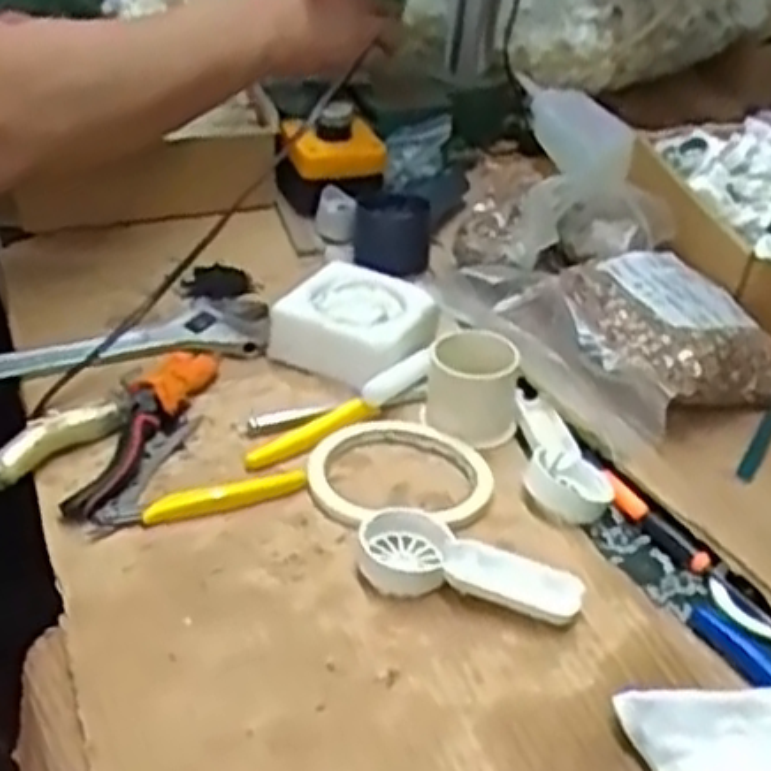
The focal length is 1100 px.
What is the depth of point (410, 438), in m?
0.620
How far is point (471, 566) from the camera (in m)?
0.549
